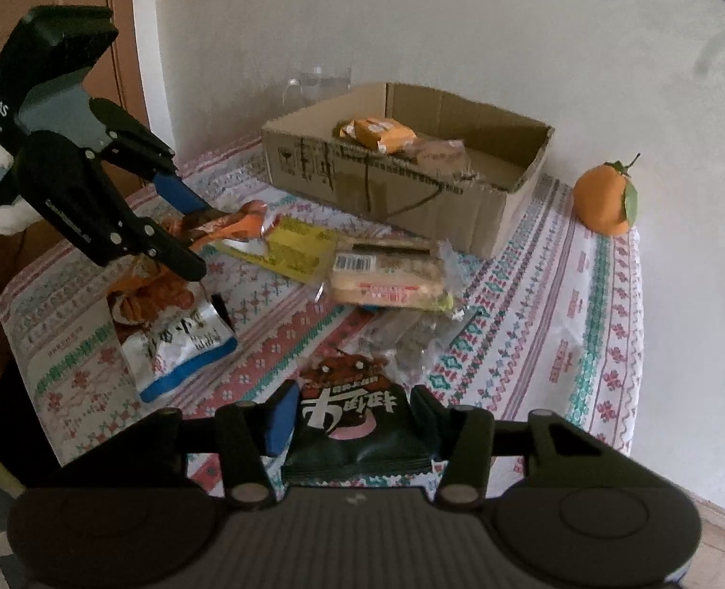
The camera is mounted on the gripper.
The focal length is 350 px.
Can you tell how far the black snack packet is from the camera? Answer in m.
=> 0.128 m
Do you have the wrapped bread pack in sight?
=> yes
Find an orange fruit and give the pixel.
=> 604,200
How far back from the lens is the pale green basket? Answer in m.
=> This photo doesn't show any pale green basket.
